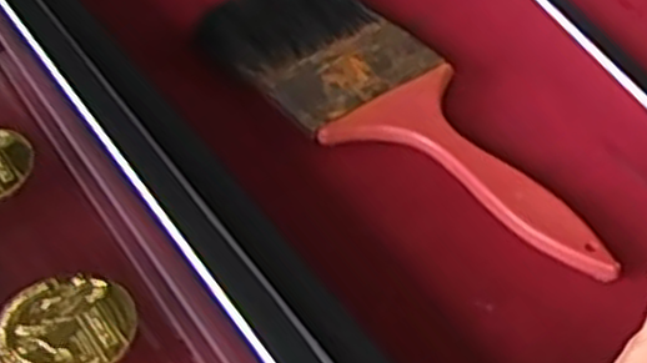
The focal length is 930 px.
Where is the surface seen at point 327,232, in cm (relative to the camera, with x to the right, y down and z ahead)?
(0.2, 2.3, 41.8)

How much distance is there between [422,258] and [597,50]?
0.642ft

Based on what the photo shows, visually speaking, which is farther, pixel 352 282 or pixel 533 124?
pixel 533 124

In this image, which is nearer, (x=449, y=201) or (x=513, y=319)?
(x=513, y=319)

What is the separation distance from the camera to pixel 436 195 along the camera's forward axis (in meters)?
0.423

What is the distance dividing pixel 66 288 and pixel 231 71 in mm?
167

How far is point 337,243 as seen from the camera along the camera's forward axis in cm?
41.4

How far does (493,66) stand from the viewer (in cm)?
50.0

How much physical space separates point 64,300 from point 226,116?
0.483 ft

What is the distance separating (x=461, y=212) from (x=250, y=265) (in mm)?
98

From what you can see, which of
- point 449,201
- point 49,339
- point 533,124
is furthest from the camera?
point 533,124

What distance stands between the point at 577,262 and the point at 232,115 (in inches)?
7.19

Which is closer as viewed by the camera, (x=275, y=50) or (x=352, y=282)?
(x=352, y=282)

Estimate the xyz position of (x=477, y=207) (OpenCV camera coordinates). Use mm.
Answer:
(70, 12, 415)

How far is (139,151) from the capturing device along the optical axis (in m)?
0.448

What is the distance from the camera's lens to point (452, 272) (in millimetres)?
395

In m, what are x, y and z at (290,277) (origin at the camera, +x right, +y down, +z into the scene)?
(-0.015, 0.043, 0.410)

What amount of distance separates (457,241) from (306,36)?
14.8cm

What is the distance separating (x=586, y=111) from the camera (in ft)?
1.573

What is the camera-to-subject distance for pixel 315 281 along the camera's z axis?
0.407m

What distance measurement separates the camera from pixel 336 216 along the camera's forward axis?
42.2 centimetres

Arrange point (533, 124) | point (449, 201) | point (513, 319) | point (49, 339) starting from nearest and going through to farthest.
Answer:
point (49, 339) < point (513, 319) < point (449, 201) < point (533, 124)

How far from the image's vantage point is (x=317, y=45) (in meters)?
0.483
